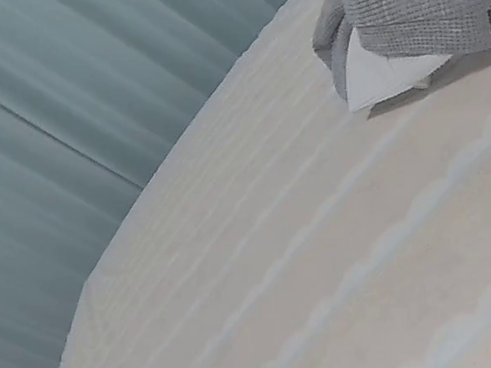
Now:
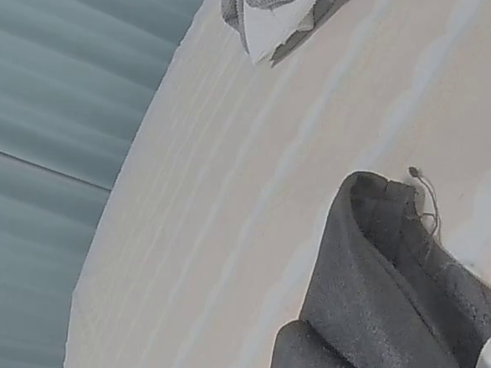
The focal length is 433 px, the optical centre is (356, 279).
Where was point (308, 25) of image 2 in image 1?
[425, 85]
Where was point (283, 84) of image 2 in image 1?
[384, 145]
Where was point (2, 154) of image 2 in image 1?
[38, 128]
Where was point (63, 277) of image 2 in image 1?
[76, 263]
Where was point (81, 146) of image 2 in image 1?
[117, 136]
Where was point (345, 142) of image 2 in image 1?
[481, 253]
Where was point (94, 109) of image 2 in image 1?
[139, 101]
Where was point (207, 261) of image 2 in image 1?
[263, 327]
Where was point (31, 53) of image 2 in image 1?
[87, 33]
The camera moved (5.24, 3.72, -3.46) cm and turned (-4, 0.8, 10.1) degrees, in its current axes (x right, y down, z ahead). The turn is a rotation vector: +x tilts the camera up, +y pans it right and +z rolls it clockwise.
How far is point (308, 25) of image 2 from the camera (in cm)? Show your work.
In image 1: (425, 85)
Lens distortion: too large to triangulate
Depth by eye ≈ 29.2 cm
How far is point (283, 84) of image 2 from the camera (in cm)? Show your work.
In image 1: (384, 145)
Lens distortion: too large to triangulate
Depth by eye ≈ 30.5 cm
